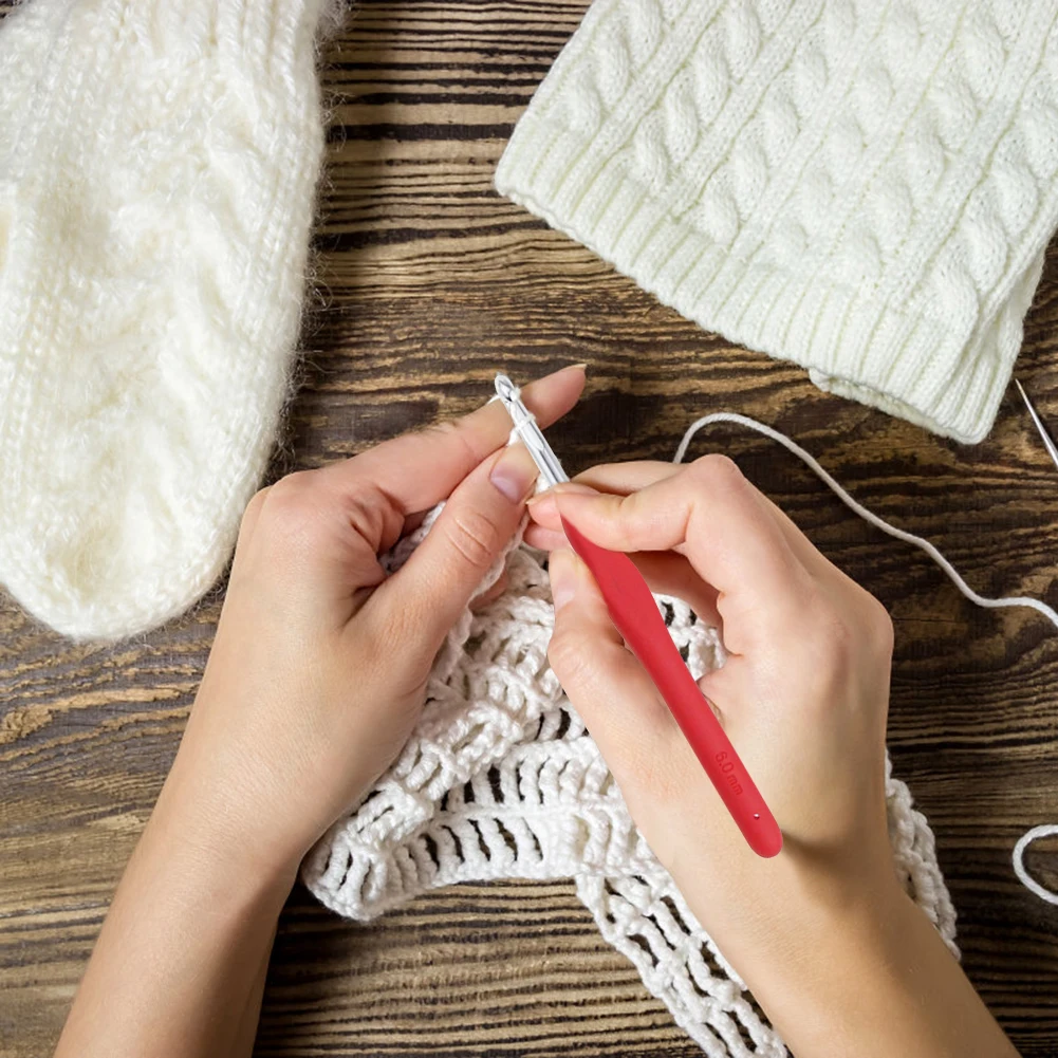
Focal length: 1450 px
Give me the range from the camera to the red crochet hook. [centimeters] Answer in JSON. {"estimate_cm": 38.2}
What depth would a depth sensor at the camera report for the spot at pixel (812,813), in centimeters? Answer in JSON. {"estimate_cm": 38.0}
Is the separation between the spot at pixel (291,722) and the camera under 52 cm? Answer in JSON. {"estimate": true}
need distance the red crochet hook located at (657,650) to the spot at pixel (291,722)
[centimeters] Answer in JSON. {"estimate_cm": 10.8}
Camera-to-spot at pixel (642,204) range, in centimeters? Answer in JSON. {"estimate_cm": 48.6}
Report the point-to-point distance between the spot at pixel (642,204) and the spot at pixel (353,520). [centimeters] Answer in JSON. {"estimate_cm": 15.4}
Tell me how far into the scene the spot at pixel (353,520) sits, measured from the camera. [centimeters] Answer in JSON. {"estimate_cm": 42.1}
